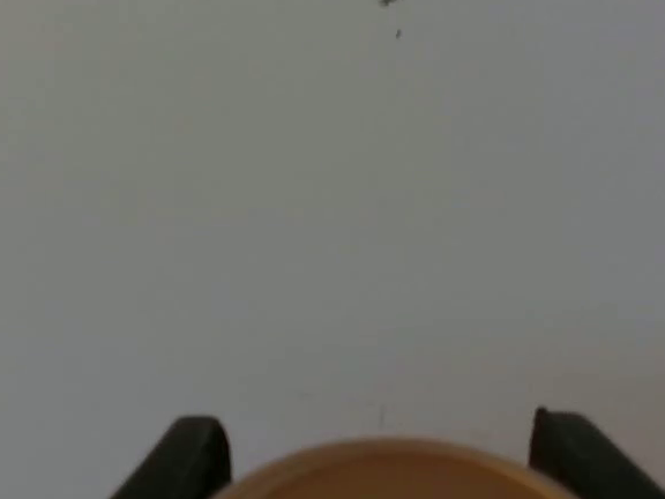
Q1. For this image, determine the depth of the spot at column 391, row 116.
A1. 24.3 centimetres

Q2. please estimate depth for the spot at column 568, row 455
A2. 10.2 centimetres

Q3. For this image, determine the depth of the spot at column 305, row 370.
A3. 28.5 centimetres

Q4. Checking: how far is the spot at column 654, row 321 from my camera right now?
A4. 25.0 centimetres

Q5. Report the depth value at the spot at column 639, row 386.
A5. 26.0 centimetres

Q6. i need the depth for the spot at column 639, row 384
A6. 25.9 centimetres

